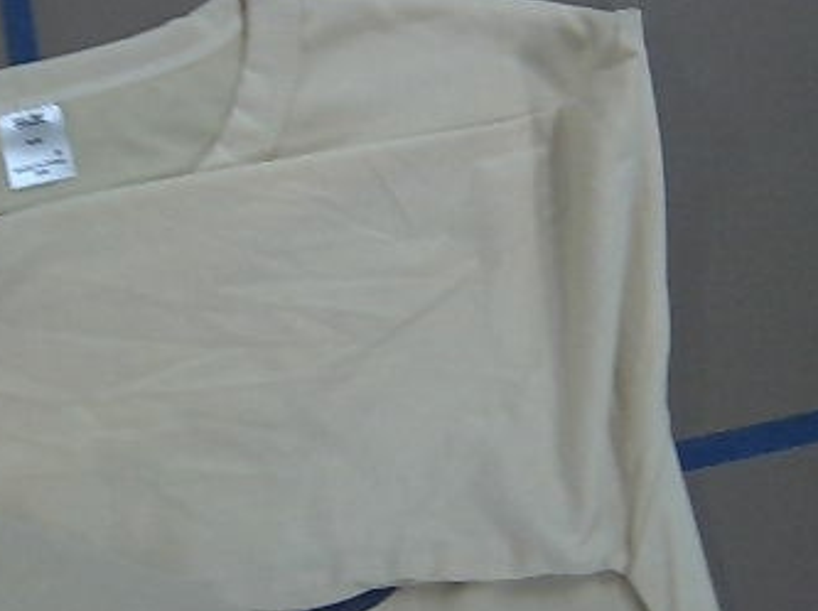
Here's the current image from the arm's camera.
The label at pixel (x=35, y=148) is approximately 2 centimetres in width.
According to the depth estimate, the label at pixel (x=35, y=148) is 37 centimetres from the camera.
